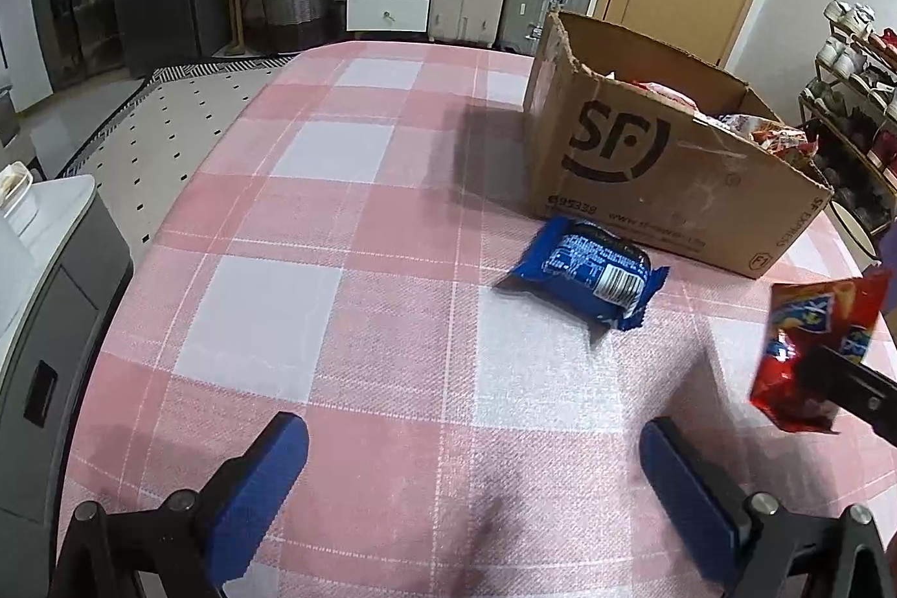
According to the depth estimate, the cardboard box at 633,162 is twenty-four centimetres from the camera.
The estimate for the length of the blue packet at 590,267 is eight centimetres.
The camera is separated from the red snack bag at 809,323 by sixteen centimetres.
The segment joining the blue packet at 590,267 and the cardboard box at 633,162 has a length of eight centimetres.
